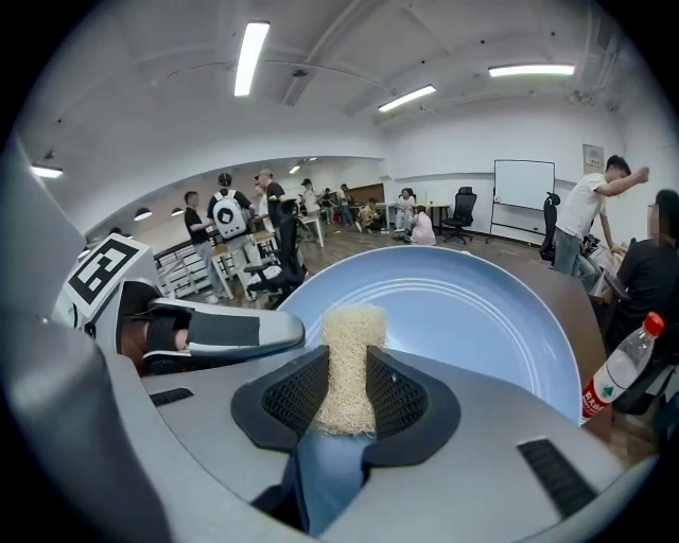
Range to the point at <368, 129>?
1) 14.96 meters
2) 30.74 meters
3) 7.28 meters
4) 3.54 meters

4) 3.54 meters

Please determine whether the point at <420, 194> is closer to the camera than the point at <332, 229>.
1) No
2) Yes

2) Yes

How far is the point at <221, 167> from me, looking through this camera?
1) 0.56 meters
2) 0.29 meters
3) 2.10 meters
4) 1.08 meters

3) 2.10 meters

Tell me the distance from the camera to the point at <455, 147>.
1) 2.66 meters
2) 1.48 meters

1) 2.66 meters

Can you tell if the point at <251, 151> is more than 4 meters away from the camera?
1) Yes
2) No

2) No

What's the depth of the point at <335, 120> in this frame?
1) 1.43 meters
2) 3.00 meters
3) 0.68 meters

2) 3.00 meters

